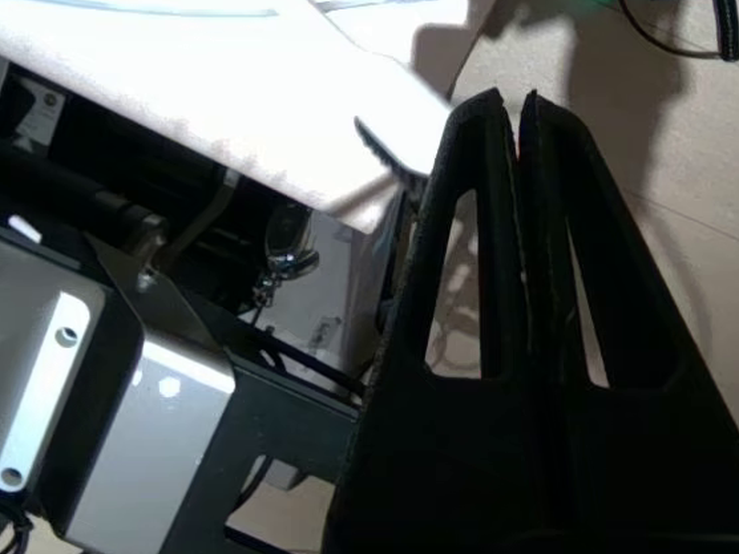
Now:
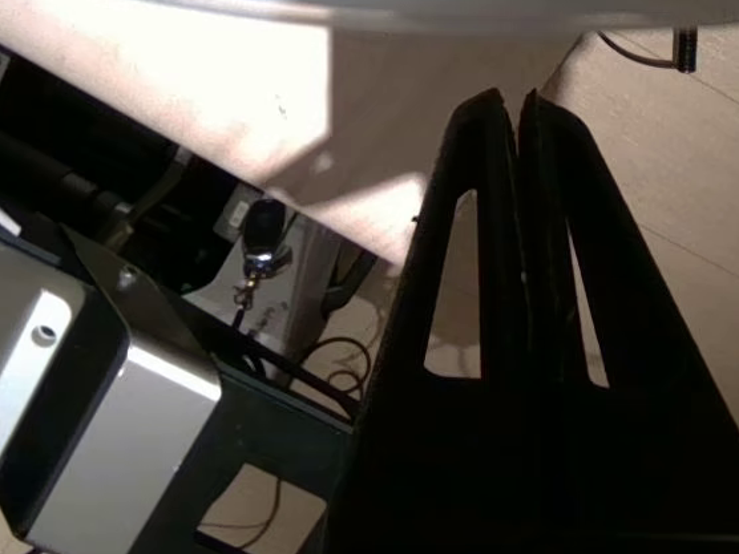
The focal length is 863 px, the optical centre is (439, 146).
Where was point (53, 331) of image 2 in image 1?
[75, 332]
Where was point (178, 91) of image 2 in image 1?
[133, 73]
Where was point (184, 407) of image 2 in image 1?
[199, 400]
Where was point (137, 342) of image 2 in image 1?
[152, 338]
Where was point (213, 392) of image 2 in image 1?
[227, 385]
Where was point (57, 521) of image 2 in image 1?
[92, 519]
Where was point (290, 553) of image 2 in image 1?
[316, 547]
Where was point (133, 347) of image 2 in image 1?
[148, 343]
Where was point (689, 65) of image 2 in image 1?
[733, 54]
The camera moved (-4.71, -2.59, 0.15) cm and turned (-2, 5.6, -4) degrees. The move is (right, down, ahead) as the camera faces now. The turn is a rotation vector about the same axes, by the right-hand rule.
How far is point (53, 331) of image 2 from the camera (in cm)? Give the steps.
In image 1: (75, 332)
Lens distortion: small
With the camera's turn undone = (75, 332) rotated by (2, -5.6, 4) degrees = (-38, 279)
Shift in x = -38 - 53 = -91 px
Pixels from centre = -38 - 439 = -477 px
Depth = (focal length × move right - pixels from centre × move ahead) / shift = (863 × (-4.71) - (-477) × 0.15) / (-91) = (-4064.73 - (-71.55)) / (-91) = -3993.18 / (-91) = 43.9 cm
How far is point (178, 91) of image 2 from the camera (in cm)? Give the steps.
In image 1: (133, 73)
Lens distortion: small
With the camera's turn undone = (133, 73) rotated by (2, -5.6, 4) degrees = (40, 14)
Shift in x = 40 - 178 = -138 px
Pixels from centre = 40 - 439 = -399 px
Depth = (focal length × move right - pixels from centre × move ahead) / shift = (863 × (-4.71) - (-399) × 0.15) / (-138) = (-4064.73 - (-59.85)) / (-138) = -4004.88 / (-138) = 29.0 cm
